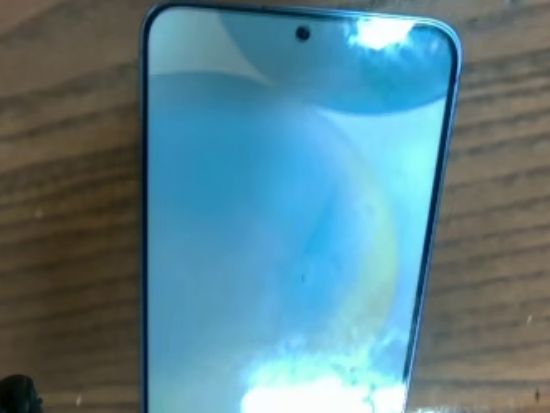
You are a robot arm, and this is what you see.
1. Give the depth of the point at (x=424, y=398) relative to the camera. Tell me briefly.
That's 16.2 centimeters.
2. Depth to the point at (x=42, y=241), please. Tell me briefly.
15.1 centimeters from the camera.
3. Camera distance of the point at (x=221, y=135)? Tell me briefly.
It's roughly 13.3 centimeters from the lens.
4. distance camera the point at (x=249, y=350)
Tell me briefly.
15.0 centimeters.
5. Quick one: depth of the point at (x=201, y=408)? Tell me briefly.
15.5 centimeters or so.
